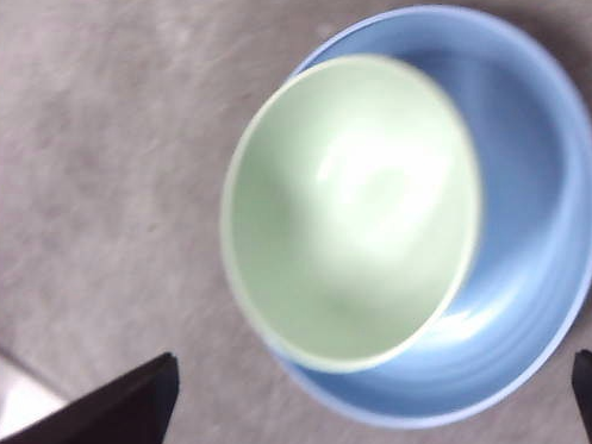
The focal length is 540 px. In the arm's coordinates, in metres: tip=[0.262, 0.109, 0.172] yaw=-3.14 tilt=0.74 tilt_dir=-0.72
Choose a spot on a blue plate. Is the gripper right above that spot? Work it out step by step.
Blue plate: pixel (517, 304)
Where the gripper would land: (541, 335)
Error right in the picture ~ -0.016 m
Error up in the picture ~ 0.012 m
Picture right, in the arm's axes = (cos(yaw), sin(yaw)) = (cos(-3.14), sin(-3.14)) = (-1.000, -0.002)
Picture up, in the arm's axes = (-sin(yaw), cos(yaw)) = (0.002, -1.000)
Move = error right * picture right + error up * picture up = -0.016 * (-1.000, -0.002) + 0.012 * (0.002, -1.000) = (0.016, -0.012) m
New position = tip + move = (0.262, 0.109) + (0.016, -0.012) = (0.278, 0.097) m
Length of the move = sqrt(0.016**2 + (-0.012)**2) = 0.02000 m
Lined up (within 0.02 m)? 0.02000 >= 0.02, so no
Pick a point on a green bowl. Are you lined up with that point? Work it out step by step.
Green bowl: pixel (350, 208)
Where the gripper would land: (541, 335)
Error right in the picture ~ -0.107 m
Error up in the picture ~ 0.062 m
Picture right, in the arm's axes = (cos(yaw), sin(yaw)) = (cos(-3.14), sin(-3.14)) = (-1.000, -0.002)
Picture up, in the arm's axes = (-sin(yaw), cos(yaw)) = (0.002, -1.000)
Move = error right * picture right + error up * picture up = -0.107 * (-1.000, -0.002) + 0.062 * (0.002, -1.000) = (0.107, -0.062) m
New position = tip + move = (0.262, 0.109) + (0.107, -0.062) = (0.369, 0.047) m
Length of the move = sqrt(0.107**2 + (-0.062)**2) = 0.124 m
Lined up (within 0.02 m)? 0.124 >= 0.02, so no
